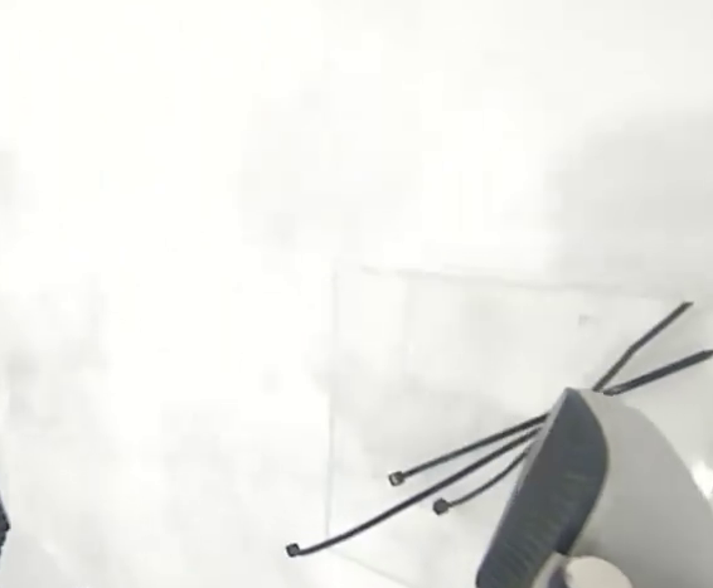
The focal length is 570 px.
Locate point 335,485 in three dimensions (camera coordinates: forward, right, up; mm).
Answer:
(217, -10, -77)

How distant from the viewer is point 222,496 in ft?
0.843

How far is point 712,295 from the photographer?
15.1 cm

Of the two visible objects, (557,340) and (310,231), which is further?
(310,231)

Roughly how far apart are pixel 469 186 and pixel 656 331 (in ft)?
0.205

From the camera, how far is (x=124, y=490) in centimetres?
31.0

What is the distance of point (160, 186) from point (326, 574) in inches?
7.39

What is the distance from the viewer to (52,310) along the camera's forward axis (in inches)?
12.89

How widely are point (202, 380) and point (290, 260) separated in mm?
80

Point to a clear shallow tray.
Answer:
(529, 285)

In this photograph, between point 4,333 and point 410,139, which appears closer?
point 410,139

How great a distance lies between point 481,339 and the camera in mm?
181

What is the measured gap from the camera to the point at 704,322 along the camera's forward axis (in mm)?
151

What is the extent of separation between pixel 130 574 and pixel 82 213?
0.228m

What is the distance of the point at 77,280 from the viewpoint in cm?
30.5

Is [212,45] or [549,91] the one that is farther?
[212,45]

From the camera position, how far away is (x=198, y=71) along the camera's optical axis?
235 millimetres

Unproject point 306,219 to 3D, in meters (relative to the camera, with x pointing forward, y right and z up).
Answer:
(0.212, -0.021, 0.025)
